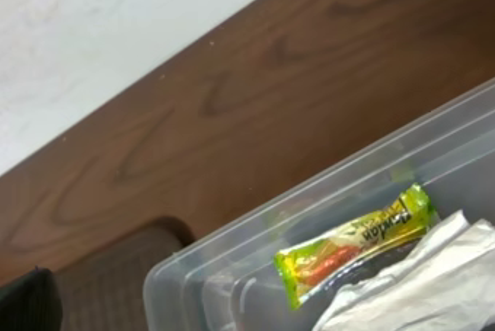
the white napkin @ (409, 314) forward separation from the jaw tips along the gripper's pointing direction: 17.7 centimetres
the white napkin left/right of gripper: Right
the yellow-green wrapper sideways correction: 3.0 centimetres to the right
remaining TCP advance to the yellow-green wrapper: 22.2 centimetres
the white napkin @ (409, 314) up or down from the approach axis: Down
